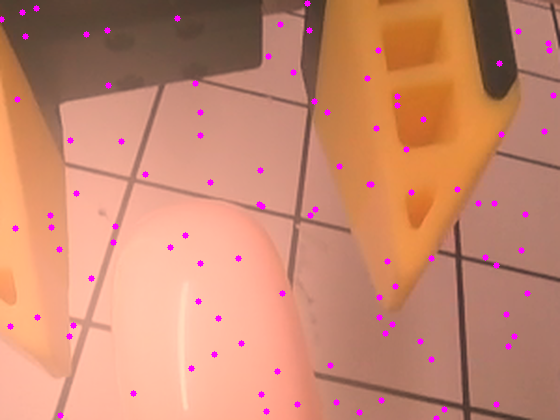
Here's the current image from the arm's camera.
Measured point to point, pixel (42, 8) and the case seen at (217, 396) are 109mm apart.
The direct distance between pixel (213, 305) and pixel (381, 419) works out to 318mm.
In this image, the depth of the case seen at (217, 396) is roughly 68mm.
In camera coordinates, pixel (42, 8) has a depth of 150mm.
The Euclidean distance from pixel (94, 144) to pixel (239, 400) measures 391mm.
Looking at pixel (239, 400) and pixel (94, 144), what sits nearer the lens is pixel (239, 400).
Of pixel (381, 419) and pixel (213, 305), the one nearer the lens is pixel (213, 305).
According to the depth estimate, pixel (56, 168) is 139mm from the camera.
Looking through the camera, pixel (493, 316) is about 428mm away.
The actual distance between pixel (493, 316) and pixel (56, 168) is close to 339mm.
